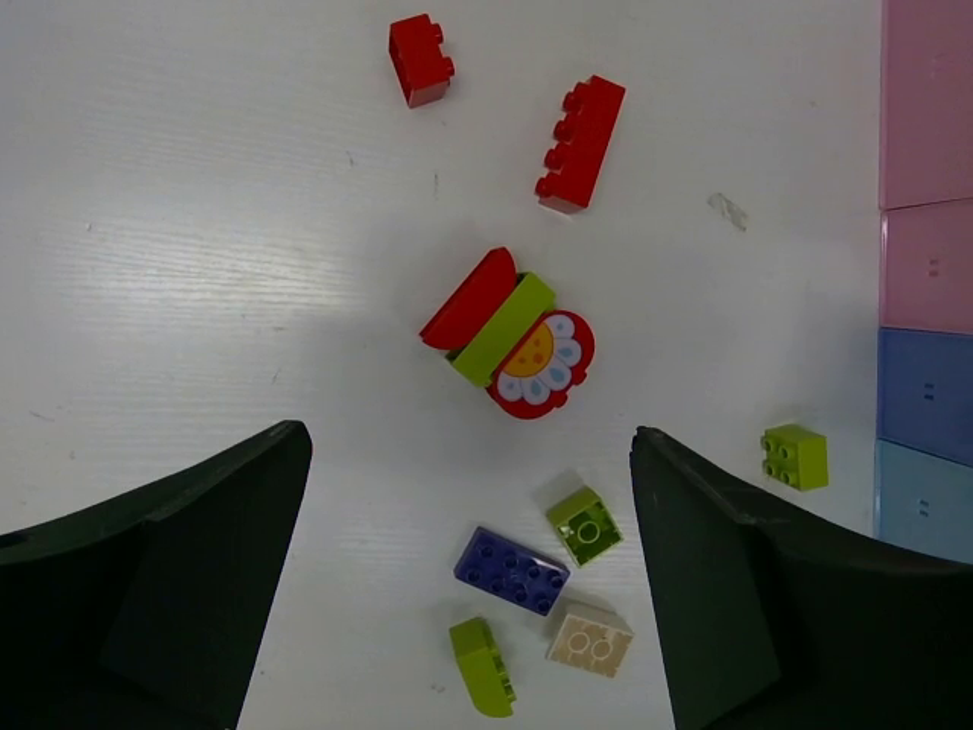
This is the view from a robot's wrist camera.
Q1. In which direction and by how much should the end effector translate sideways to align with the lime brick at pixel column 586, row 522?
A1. right by 62 millimeters

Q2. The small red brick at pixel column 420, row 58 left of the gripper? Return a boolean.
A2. true

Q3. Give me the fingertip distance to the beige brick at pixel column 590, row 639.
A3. 259 millimeters

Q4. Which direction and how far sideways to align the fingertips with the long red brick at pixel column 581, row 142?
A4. right by 52 millimeters

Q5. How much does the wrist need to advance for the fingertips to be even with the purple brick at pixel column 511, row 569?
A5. 49 millimeters

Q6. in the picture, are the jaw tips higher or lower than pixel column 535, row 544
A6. higher

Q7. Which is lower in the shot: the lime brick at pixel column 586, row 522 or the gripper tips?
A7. the lime brick at pixel column 586, row 522

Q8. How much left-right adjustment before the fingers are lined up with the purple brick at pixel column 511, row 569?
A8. right by 20 millimeters

